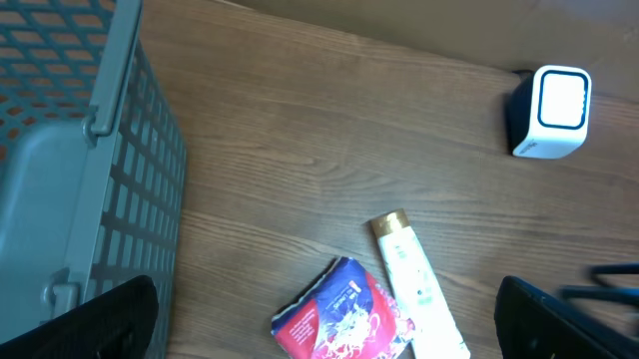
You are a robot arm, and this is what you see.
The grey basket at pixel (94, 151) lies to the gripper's left.
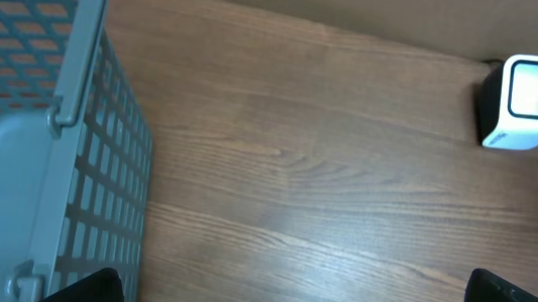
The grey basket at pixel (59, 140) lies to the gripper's left.
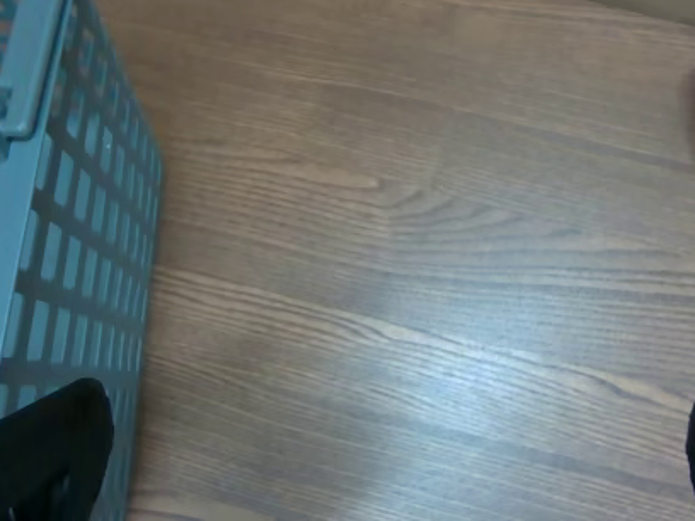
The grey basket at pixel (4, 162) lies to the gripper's left.
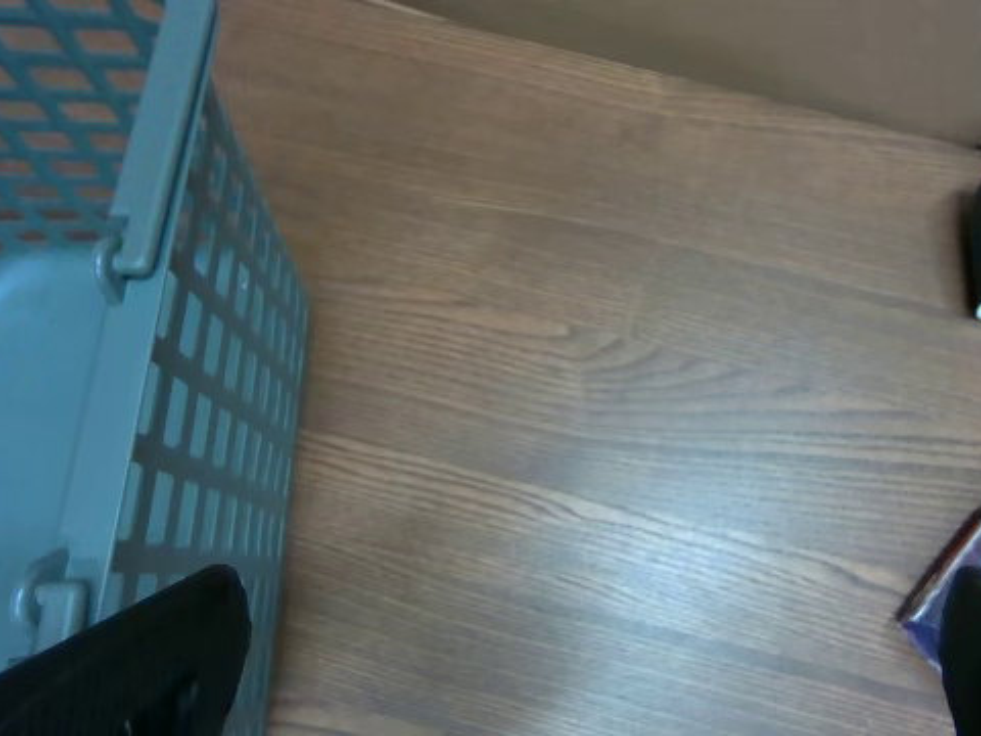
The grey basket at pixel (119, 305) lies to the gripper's left.
